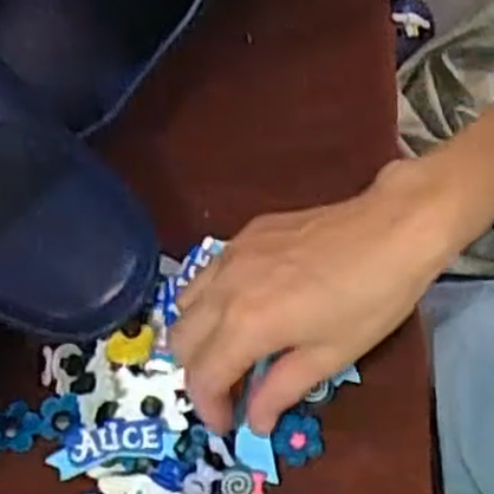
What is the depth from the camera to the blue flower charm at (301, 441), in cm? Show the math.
Edge pixels: (297, 409), (297, 466)
True size across the line of sight ≈ 2.8 cm
Size in the image = 466 − 409 = 57 px
Focal length ≈ 890 px
Distance = focal length × true size ÷ size in the image = 890 × 2.8 ÷ 57 = 43.7 cm
